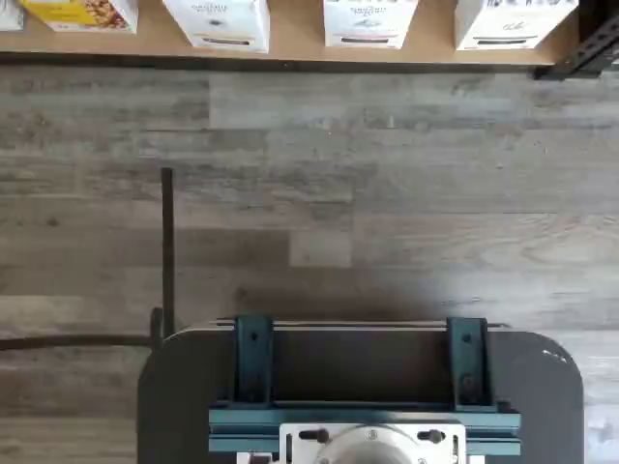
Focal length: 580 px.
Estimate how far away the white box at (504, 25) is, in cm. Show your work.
True span: about 14.6 cm
Edge pixels: (455, 25), (556, 25)
Apparent span = 556 - 455 = 101 px
Distance = focal length * true span / apparent span = 580 * 14.6 / 101 = 83.8 cm
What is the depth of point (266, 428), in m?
0.59
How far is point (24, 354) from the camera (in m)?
1.00
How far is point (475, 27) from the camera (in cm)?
81.6
